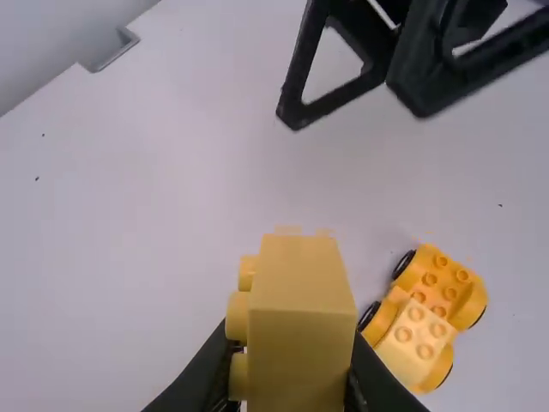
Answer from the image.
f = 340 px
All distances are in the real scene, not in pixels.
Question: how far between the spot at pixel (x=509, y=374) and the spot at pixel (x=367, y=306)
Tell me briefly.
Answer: Close to 4.2 inches.

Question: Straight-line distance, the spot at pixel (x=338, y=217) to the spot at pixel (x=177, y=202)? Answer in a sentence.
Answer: My estimate is 5.5 inches.

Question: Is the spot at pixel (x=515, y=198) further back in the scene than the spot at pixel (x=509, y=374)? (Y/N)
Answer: Y

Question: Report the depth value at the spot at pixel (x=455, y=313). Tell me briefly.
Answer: 9.0 inches, roughly.

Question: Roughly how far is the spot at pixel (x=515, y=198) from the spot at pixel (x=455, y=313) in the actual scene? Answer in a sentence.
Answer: That's roughly 5.0 inches.

